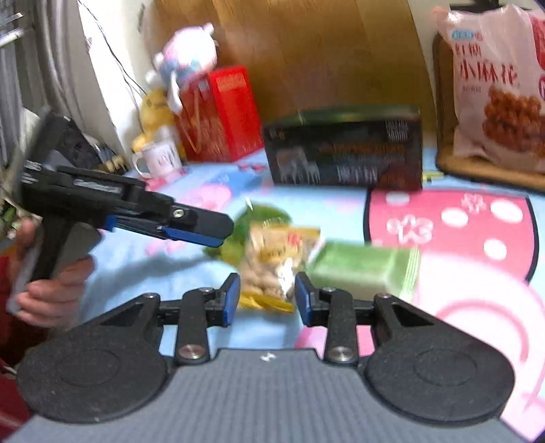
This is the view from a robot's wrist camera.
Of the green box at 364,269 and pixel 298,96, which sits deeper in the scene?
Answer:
Pixel 298,96 lies farther out.
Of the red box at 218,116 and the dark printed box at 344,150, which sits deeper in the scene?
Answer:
The red box lies farther out.
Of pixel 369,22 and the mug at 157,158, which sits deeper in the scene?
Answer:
The mug at 157,158 lies farther out.
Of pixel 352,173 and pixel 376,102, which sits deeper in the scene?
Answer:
Pixel 376,102 lies farther out.
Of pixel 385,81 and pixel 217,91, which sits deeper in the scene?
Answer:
Pixel 217,91 lies farther out.
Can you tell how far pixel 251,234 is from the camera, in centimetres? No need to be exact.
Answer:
Somewhere near 22 cm.
